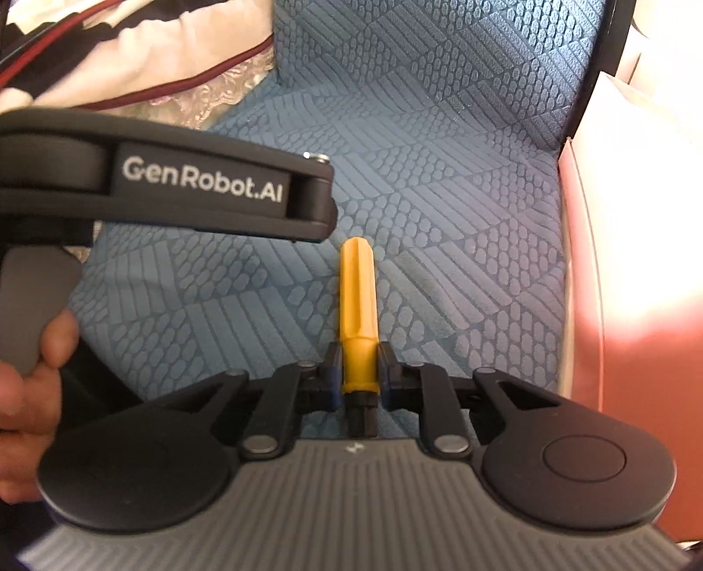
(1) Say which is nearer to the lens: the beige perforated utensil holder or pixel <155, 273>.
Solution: This photo doesn't show any beige perforated utensil holder.
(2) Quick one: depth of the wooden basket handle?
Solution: There isn't a wooden basket handle in this view.
